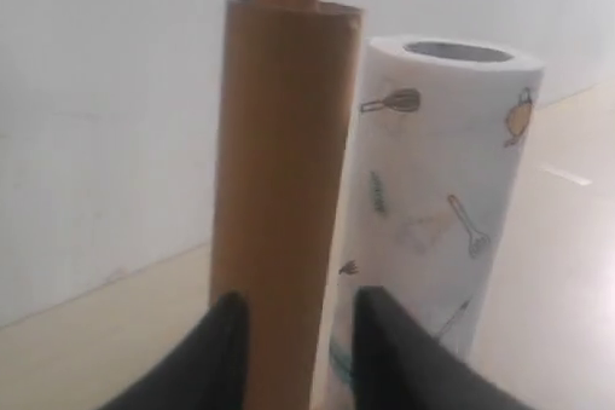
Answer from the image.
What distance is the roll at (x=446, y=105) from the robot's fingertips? 0.163 metres.
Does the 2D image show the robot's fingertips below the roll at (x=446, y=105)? Yes.
